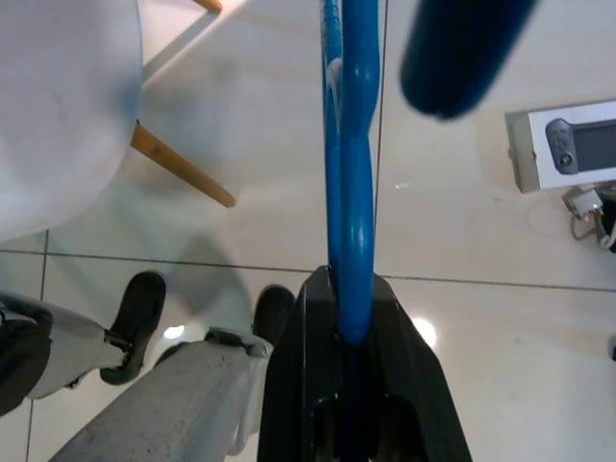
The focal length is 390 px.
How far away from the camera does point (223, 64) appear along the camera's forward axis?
0.658 meters

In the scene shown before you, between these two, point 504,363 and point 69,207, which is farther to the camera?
point 504,363

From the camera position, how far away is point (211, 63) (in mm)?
658

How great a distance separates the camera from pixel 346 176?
0.067 m

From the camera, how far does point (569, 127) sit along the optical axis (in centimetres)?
59.8

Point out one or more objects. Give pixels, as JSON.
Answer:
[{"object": "blue hanger", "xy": [348, 173]}]

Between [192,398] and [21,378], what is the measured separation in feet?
0.799

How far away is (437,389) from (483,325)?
628 millimetres

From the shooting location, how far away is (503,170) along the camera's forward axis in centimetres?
64.3

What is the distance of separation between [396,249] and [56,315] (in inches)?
18.59

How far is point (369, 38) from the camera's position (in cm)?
6.5

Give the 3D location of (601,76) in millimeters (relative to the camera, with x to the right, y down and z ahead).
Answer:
(476, -244, 651)

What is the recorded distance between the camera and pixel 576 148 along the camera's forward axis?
601mm

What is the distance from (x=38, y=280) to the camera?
671mm

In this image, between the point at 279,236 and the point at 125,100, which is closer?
the point at 125,100

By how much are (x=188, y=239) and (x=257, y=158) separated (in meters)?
0.178

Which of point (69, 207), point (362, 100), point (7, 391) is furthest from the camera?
point (7, 391)

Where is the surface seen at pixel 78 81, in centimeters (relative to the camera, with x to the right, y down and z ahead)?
(-14.7, -9.1, 24.7)
